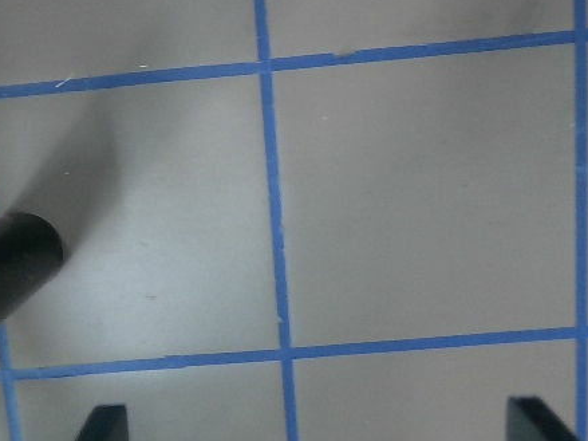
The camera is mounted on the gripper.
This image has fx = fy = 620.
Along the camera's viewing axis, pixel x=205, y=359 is 53 centimeters out.
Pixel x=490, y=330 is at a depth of 52 centimeters.
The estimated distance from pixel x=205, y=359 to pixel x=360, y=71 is 27 centimeters.
